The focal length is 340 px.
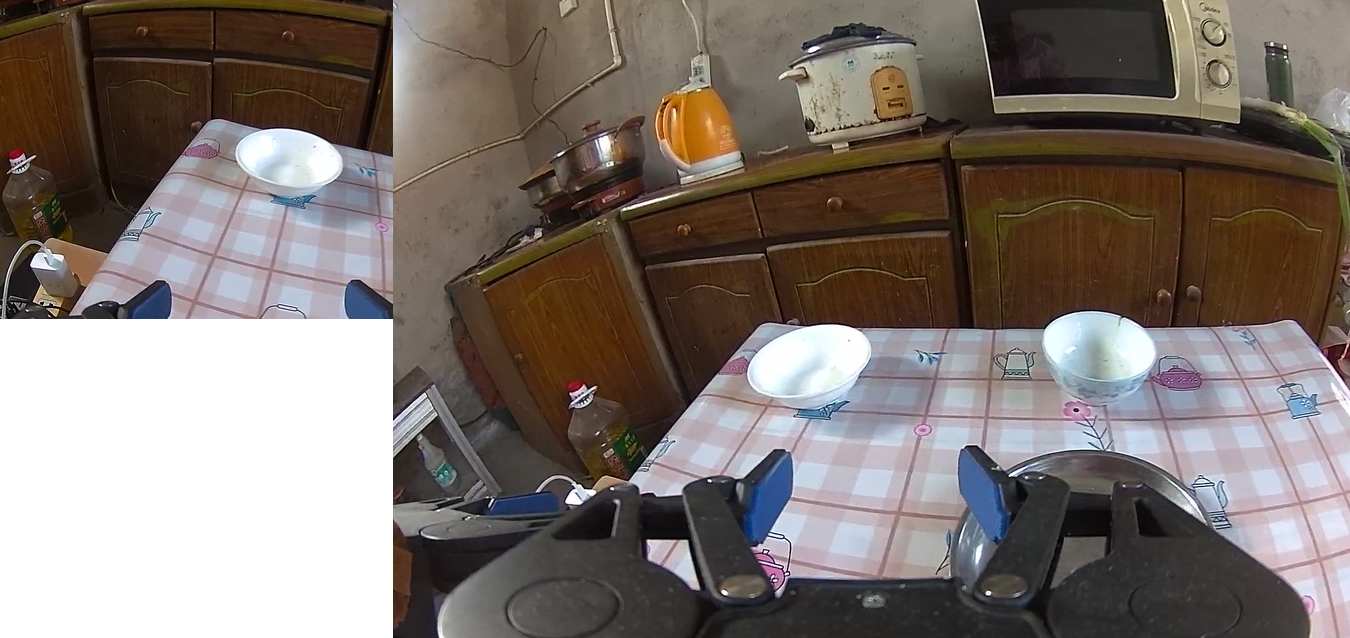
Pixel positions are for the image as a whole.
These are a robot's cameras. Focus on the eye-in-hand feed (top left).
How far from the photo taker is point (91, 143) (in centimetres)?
104.1

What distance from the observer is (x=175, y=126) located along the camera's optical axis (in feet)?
2.972

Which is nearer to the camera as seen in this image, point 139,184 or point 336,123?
point 336,123

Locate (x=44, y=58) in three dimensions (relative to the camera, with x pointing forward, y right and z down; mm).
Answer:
(850, -439, -294)

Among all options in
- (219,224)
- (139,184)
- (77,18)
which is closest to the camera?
(219,224)

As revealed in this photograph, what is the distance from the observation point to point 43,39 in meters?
0.821

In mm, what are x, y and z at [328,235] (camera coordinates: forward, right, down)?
(392, 167, 96)

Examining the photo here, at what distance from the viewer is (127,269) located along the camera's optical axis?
0.359m

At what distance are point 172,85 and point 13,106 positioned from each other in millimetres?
479

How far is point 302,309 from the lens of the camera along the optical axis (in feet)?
1.004

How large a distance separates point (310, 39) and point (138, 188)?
0.693m

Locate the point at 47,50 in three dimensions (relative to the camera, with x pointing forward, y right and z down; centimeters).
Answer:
(84.1, -42.8, -31.4)

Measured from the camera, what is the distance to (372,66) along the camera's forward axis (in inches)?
24.98

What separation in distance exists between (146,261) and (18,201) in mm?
657

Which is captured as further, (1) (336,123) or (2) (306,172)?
(1) (336,123)

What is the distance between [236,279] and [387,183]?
31.3 cm

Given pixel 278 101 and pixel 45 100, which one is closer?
pixel 278 101

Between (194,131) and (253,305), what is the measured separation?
61.6 cm

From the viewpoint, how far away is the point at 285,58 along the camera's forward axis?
0.713m

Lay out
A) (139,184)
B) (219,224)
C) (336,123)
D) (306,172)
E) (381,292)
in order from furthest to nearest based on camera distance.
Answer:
(139,184)
(336,123)
(306,172)
(219,224)
(381,292)

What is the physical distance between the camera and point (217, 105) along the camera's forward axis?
835 mm

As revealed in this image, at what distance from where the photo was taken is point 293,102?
29.60 inches

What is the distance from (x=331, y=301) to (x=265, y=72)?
0.563 meters
